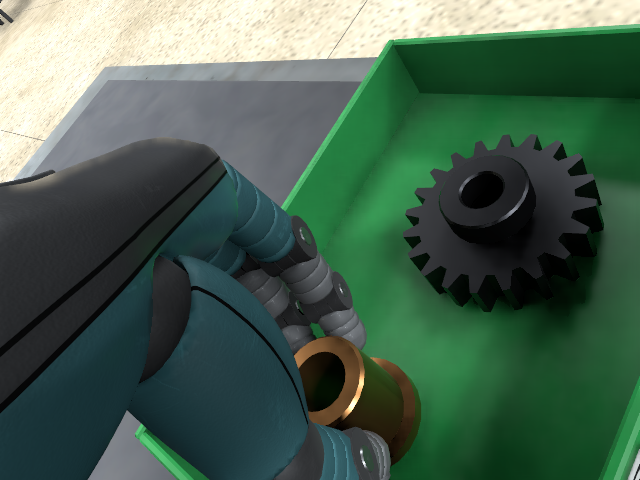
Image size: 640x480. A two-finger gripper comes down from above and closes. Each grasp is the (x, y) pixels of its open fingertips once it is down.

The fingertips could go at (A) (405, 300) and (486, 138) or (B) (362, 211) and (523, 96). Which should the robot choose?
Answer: A

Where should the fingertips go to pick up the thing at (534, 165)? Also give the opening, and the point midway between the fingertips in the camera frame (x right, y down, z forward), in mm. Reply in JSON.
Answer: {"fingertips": [[400, 271], [610, 161]], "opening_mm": 90, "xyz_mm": [72, -8, 214]}

